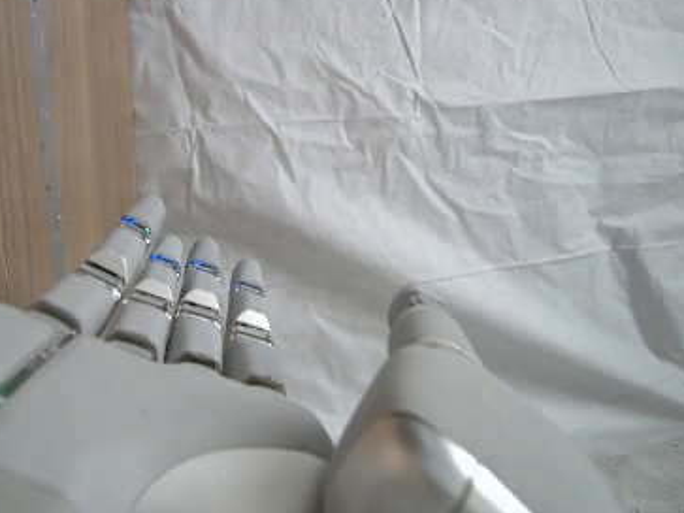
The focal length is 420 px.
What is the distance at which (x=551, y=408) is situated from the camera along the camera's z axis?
0.721 metres

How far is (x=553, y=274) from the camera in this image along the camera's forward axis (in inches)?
26.89

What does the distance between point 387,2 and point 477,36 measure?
0.125 metres

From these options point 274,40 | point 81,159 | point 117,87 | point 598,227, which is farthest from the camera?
point 598,227

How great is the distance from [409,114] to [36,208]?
17.94 inches

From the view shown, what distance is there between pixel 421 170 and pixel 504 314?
9.06 inches

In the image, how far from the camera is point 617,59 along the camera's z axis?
0.644 meters

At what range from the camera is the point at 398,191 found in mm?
583

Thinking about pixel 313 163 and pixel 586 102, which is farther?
pixel 586 102

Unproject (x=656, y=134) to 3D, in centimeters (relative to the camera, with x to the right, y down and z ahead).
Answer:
(43.1, -15.8, 68.8)

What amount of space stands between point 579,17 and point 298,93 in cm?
38.3

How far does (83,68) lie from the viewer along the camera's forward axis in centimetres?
31.0

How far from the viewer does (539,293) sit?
67.9 cm

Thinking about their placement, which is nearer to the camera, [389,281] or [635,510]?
[389,281]

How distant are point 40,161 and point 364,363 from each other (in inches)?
19.71

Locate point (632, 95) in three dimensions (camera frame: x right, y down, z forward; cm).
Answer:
(38.5, -20.3, 66.1)

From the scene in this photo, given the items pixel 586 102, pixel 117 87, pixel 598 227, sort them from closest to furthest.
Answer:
pixel 117 87, pixel 586 102, pixel 598 227

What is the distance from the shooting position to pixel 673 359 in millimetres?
761

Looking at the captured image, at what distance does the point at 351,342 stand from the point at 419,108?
30.8 centimetres

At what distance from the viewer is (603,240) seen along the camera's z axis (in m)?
0.706

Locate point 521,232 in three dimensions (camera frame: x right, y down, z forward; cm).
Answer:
(24.4, -3.0, 65.3)

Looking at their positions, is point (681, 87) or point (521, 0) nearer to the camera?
point (521, 0)

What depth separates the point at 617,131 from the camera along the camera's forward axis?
0.668 m
